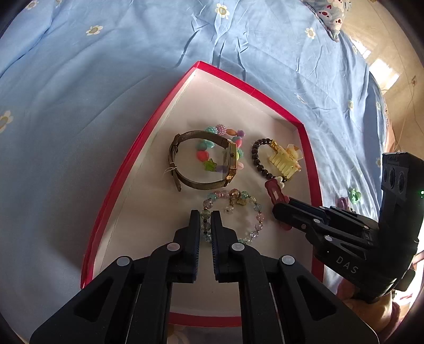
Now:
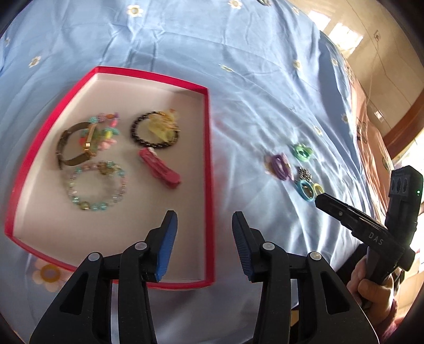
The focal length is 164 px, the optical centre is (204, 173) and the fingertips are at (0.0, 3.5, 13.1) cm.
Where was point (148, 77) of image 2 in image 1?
[251, 94]
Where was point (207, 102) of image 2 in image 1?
[308, 141]
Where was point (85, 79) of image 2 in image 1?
[189, 71]
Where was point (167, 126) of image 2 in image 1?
[296, 165]
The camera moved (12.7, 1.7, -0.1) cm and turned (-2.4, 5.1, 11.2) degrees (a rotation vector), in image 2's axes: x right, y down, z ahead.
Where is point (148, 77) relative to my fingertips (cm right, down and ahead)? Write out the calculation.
In image 1: (251, 94)
Lens distortion: too large to triangulate
Estimated depth ≈ 22.9 cm
Right of the camera ≈ -9.5 cm
Down from the camera ≈ -16.2 cm
From the fingertips = (right, down, depth) − fingertips = (-9.5, -16.2, 22.9) − (0.0, 3.5, 13.1) = (-9.5, -19.7, 9.8) cm
Is that point where the fingertips would close? no
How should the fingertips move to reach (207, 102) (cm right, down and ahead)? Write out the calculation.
In image 1: (308, 141)
Lens distortion: too large to triangulate
Estimated depth ≈ 23.2 cm
Right of the camera ≈ 0.5 cm
Down from the camera ≈ -10.8 cm
From the fingertips = (right, down, depth) − fingertips = (0.5, -10.8, 23.2) − (0.0, 3.5, 13.1) = (0.5, -14.3, 10.1) cm
Is that point where the fingertips would close? no
